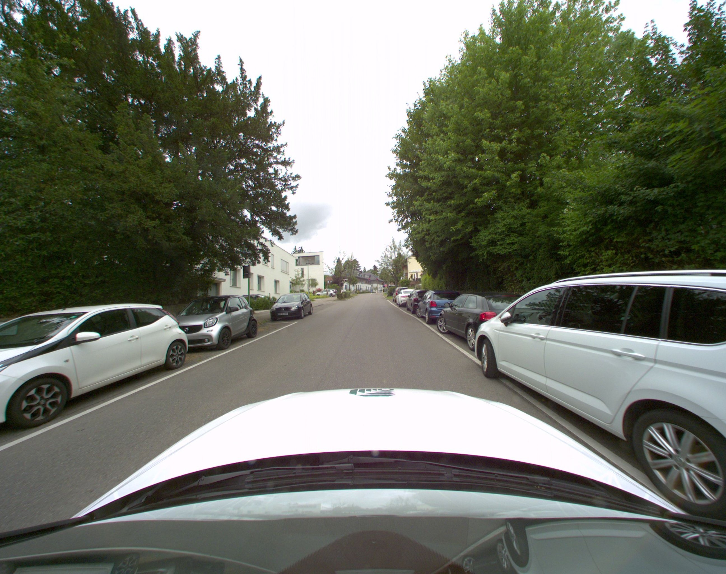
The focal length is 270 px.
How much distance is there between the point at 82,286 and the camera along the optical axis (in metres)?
8.14

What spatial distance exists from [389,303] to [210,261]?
15.3 m

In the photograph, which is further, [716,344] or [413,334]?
[413,334]

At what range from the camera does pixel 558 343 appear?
9.67 feet

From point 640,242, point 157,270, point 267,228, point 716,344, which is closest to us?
point 716,344

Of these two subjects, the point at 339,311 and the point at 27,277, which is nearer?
the point at 27,277

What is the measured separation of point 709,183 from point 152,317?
1013 cm

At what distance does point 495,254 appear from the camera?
12232 mm

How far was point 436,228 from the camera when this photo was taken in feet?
46.3

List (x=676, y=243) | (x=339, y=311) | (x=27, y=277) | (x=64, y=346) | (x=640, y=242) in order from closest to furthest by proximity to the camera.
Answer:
(x=64, y=346) < (x=676, y=243) < (x=640, y=242) < (x=27, y=277) < (x=339, y=311)

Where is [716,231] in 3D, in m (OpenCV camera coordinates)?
(5.81, -0.89, 4.52)

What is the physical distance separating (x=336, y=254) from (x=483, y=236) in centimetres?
2869

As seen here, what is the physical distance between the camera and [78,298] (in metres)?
8.26

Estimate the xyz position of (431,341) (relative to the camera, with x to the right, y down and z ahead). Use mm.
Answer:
(1790, 1578, 7709)

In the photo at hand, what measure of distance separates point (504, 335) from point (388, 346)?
3536 millimetres

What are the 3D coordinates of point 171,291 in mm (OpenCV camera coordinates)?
(-8681, 267, 12023)

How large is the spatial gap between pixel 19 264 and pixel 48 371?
215 inches

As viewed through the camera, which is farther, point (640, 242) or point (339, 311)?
point (339, 311)

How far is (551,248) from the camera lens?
353 inches

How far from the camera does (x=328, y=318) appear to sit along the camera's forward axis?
14.2 m

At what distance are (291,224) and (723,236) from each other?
15.1 metres

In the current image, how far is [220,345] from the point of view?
7.43 m

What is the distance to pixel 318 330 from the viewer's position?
10.2 meters
